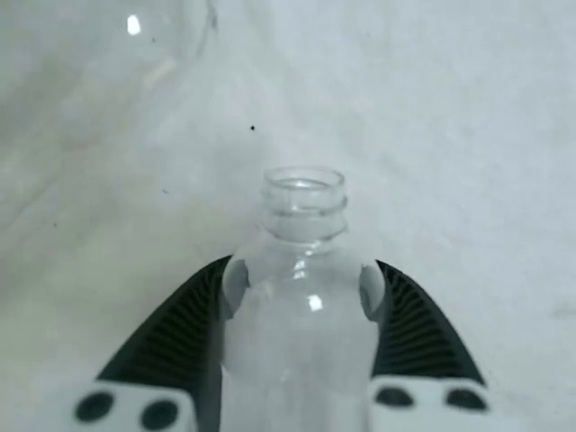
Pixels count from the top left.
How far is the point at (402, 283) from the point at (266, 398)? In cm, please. Approximately 6 cm.
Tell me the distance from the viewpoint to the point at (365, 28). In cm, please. Around 11 cm.
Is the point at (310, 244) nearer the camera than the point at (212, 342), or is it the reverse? I'd say the point at (212, 342).
